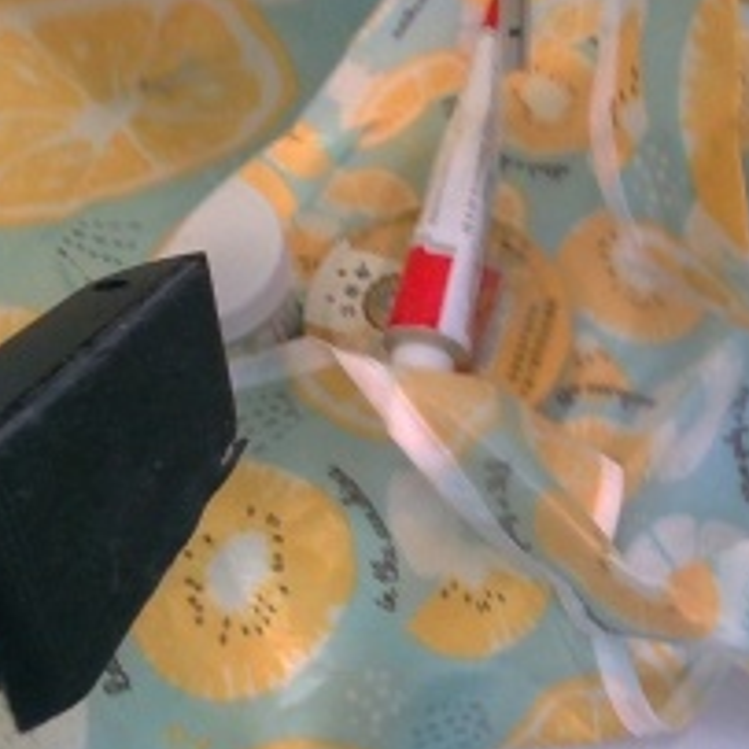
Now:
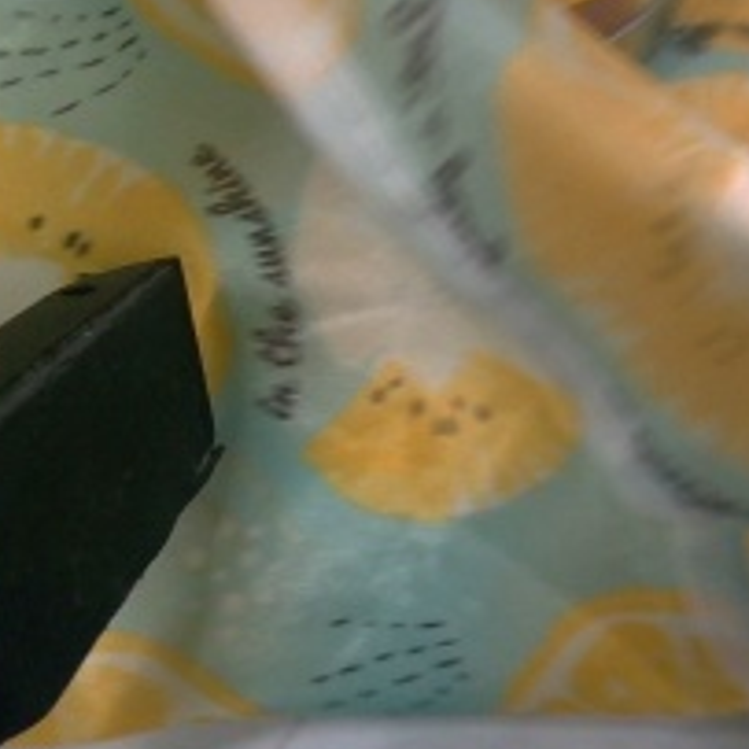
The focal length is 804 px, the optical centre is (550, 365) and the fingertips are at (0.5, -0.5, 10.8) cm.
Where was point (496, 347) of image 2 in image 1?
[505, 564]
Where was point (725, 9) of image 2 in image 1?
[580, 375]
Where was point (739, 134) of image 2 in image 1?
[597, 448]
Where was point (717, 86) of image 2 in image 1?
[584, 422]
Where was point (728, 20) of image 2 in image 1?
[583, 382]
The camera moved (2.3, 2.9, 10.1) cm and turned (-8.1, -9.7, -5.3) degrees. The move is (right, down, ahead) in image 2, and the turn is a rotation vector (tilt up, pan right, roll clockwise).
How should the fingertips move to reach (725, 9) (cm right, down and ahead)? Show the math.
Match in image 1: (580, 375)
Lens distortion: small
With the camera's turn undone = (580, 375) rotated by (8.1, 9.7, 5.3) degrees = (724, 269)
Parallax in y = 269 − 9 = 260 px
Pixels from centre = 269 − 365 = -96 px
Depth = (focal length × move down − pixels from centre × move ahead) / parallax = (804 × 2.9 − (-96) × 10.1) / 260 = (2331.6 − (-969.6)) / 260 = 3301.2 / 260 = 12.7 cm
Right of the camera = (x − centre x) × depth / focal length = (725 − 550) × 12.7 / 804 = 2.8 cm
Down from the camera = (y − centre y) × depth / focal length = (9 − 365) × 12.7 / 804 = -5.6 cm
Offset = (right, down, depth) − fingertips = (2.8, -5.6, 12.7) − (0.5, -0.5, 10.8) = (2.3, -5.1, 1.9) cm
Is that point where the fingertips would close? no
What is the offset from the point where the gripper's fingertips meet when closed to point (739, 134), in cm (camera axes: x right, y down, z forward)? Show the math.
Match in image 1: (597, 448)
Lens distortion: small
With the camera's turn undone = (597, 448) rotated by (8.1, 9.7, 5.3) degrees = (733, 345)
Parallax in y = 345 − 134 = 211 px
Pixels from centre = 345 − 365 = -20 px
Depth = (focal length × move down − pixels from centre × move ahead) / parallax = (804 × 2.9 − (-20) × 10.1) / 211 = (2331.6 − (-202)) / 211 = 2533.6 / 211 = 12.0 cm
Right of the camera = (x − centre x) × depth / focal length = (739 − 550) × 12.0 / 804 = 2.8 cm
Down from the camera = (y − centre y) × depth / focal length = (134 − 365) × 12.0 / 804 = -3.4 cm
Offset = (right, down, depth) − fingertips = (2.8, -3.4, 12.0) − (0.5, -0.5, 10.8) = (2.3, -2.9, 1.2) cm
Is that point where the fingertips would close? no
